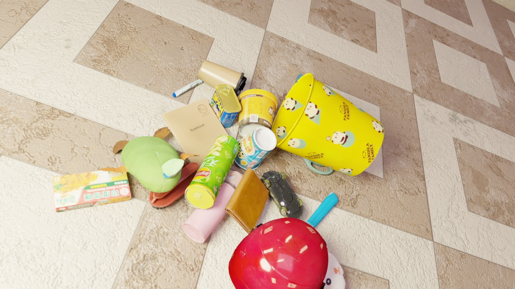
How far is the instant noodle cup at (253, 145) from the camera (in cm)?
100.4
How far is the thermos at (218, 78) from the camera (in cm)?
112.3
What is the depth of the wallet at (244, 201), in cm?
92.1
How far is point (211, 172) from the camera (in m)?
0.872
